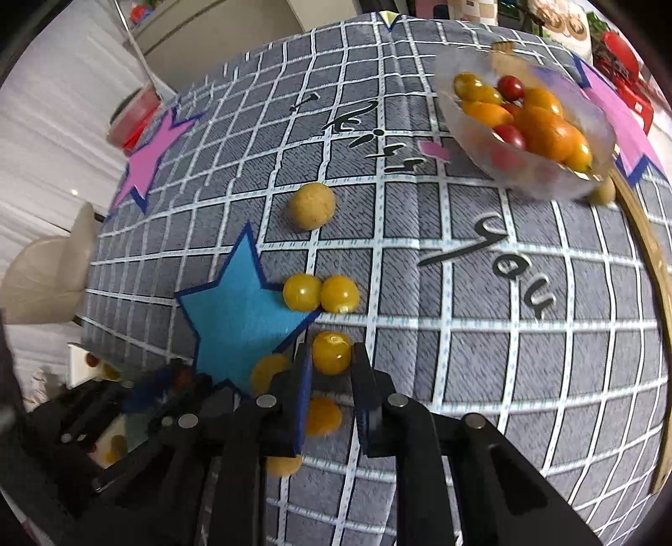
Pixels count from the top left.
Query: Calculate the distance from the yellow cherry tomato at (332, 352) to the dull tan round fruit at (311, 206). Answer in centimetres.
Result: 7.9 centimetres.
Query: The dull tan round fruit less wide than 6.5 centimetres? Write 1 for yes and 0 for no.
Result: 1
Query: Which is closer to the camera if you compare the yellow cherry tomato and the dull tan round fruit?
Result: The yellow cherry tomato.
